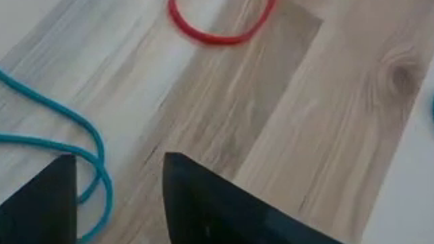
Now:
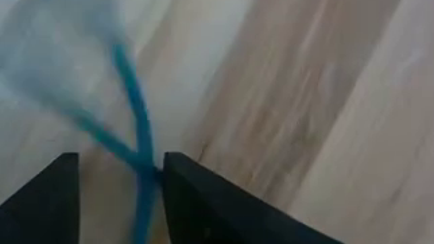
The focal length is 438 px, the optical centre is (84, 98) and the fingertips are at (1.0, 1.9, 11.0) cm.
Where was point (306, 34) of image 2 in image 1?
[233, 79]
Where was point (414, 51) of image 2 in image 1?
[312, 100]
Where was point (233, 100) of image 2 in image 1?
[178, 118]
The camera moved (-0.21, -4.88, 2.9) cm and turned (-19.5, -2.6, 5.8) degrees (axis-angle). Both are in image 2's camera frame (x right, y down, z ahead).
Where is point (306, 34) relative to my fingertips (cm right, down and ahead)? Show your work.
Same point in image 1: (233, 79)
Lens distortion: small
Corrected for the turn = (233, 79) rotated by (19.5, 2.6, -5.8) degrees = (258, -99)
Parallax in y = -99 - 34 = -133 px
Pixels from centre = -99 - 98 = -197 px
Depth = (focal length * move down - pixels from centre * move ahead) / parallax = (438 * (-4.88) - (-197) * 2.9) / (-133) = (-2137.44 - (-571.3)) / (-133) = -1566.14 / (-133) = 11.8 cm
Right of the camera = (x - centre x) * depth / focal length = (306 - 84) * 11.8 / 438 = 6.0 cm
Down from the camera = (y - centre y) * depth / focal length = (34 - 98) * 11.8 / 438 = -1.7 cm
Offset = (right, down, depth) - fingertips = (6.0, -1.7, 11.8) - (1.0, 1.9, 11.0) = (5.0, -3.6, 0.8) cm
Between the fingers? no
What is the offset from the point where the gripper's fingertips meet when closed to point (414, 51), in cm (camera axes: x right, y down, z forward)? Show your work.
Same point in image 1: (312, 100)
Lens distortion: small
Corrected for the turn = (312, 100) rotated by (19.5, 2.6, -5.8) degrees = (346, -84)
Parallax in y = -84 - 51 = -135 px
Pixels from centre = -84 - 98 = -182 px
Depth = (focal length * move down - pixels from centre * move ahead) / parallax = (438 * (-4.88) - (-182) * 2.9) / (-135) = (-2137.44 - (-527.8)) / (-135) = -1609.64 / (-135) = 11.9 cm
Right of the camera = (x - centre x) * depth / focal length = (414 - 84) * 11.9 / 438 = 9.0 cm
Down from the camera = (y - centre y) * depth / focal length = (51 - 98) * 11.9 / 438 = -1.3 cm
Offset = (right, down, depth) - fingertips = (9.0, -1.3, 11.9) - (1.0, 1.9, 11.0) = (8.0, -3.2, 0.9) cm
Between the fingers? no
